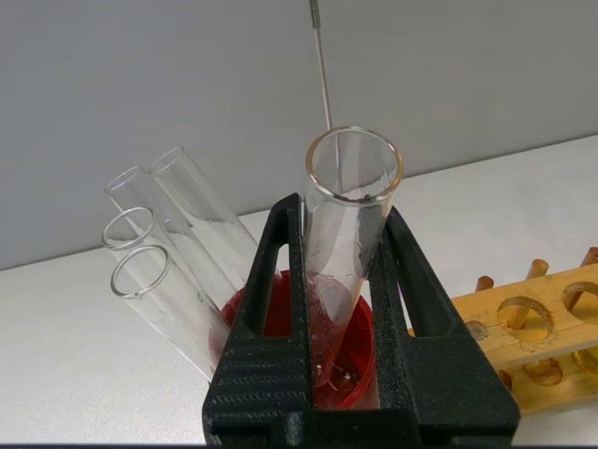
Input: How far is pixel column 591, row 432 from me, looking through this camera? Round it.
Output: Roughly 0.22 m.
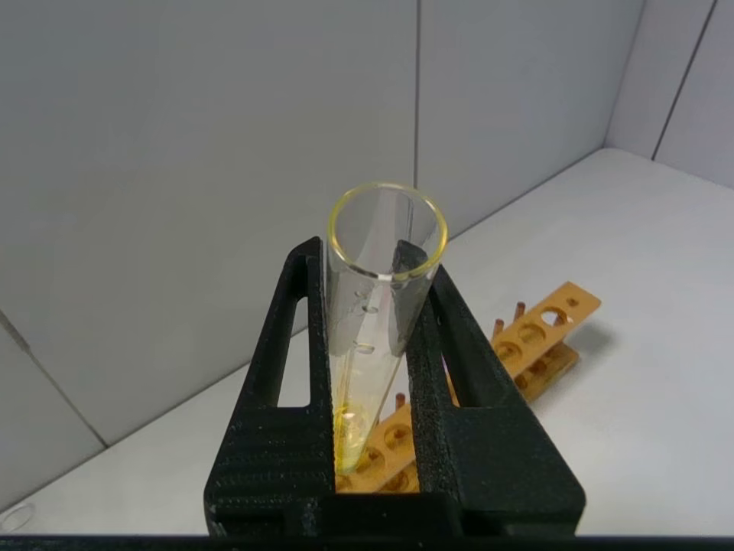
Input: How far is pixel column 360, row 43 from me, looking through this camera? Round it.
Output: Roughly 0.40 m.
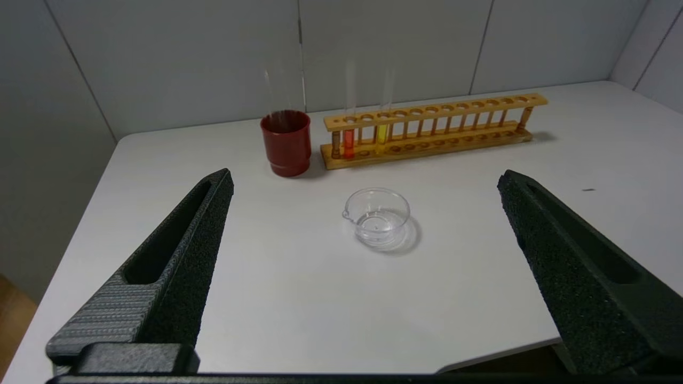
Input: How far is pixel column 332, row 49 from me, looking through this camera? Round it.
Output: Roughly 0.68 m.
